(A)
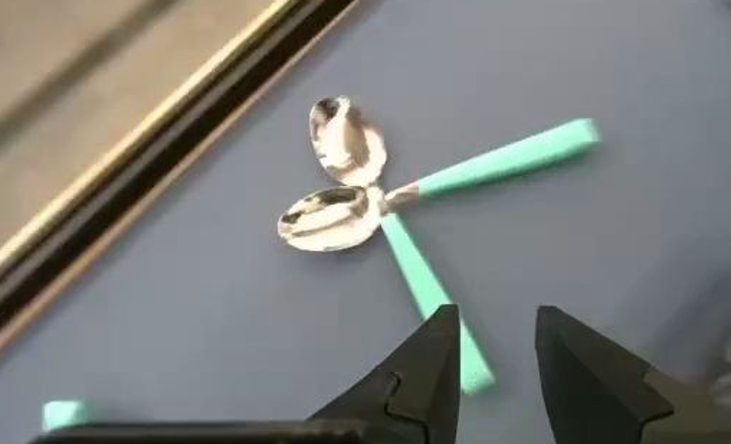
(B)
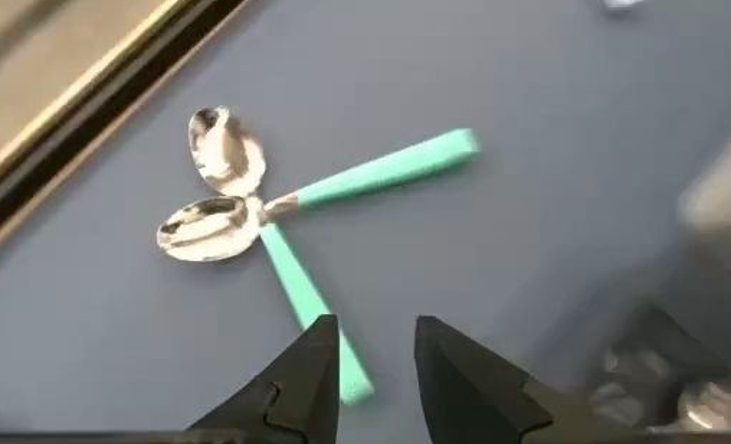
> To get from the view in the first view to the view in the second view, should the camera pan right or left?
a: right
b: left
a
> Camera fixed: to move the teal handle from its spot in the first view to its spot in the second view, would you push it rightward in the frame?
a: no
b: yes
a
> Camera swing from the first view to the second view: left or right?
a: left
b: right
b
